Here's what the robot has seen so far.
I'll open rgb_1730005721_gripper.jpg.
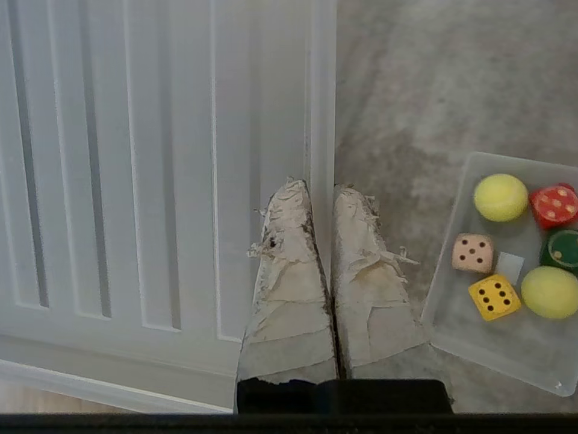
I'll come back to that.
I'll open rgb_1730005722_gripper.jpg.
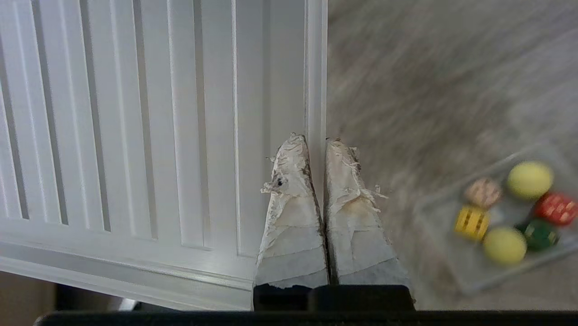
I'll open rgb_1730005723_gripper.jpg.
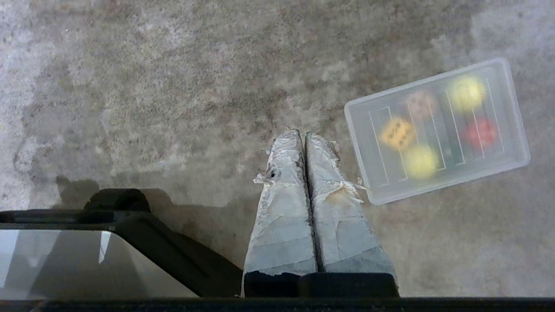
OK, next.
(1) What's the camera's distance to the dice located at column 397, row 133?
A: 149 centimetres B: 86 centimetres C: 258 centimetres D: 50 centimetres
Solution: D
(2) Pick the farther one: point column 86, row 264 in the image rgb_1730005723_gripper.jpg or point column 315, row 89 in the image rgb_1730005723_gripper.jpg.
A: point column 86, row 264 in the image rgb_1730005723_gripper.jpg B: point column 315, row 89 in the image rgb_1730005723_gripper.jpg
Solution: B
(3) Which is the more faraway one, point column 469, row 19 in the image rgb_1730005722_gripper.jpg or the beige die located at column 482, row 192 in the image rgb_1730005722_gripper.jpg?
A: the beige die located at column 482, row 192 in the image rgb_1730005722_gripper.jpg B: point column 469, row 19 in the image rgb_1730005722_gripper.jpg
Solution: B
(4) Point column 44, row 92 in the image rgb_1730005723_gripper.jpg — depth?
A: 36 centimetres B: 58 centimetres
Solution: B
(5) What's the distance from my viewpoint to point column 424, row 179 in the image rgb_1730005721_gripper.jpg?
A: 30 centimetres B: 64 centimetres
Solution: B
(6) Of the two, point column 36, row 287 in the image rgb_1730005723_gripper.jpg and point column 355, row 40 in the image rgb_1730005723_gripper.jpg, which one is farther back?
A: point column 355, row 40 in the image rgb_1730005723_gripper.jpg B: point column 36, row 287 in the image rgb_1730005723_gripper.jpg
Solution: A
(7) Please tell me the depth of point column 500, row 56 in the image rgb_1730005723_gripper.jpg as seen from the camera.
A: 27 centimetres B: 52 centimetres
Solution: B
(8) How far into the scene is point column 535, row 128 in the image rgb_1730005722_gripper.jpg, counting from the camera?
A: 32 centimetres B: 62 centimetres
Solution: B
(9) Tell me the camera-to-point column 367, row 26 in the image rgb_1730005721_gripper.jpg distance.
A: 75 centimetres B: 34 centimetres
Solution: A
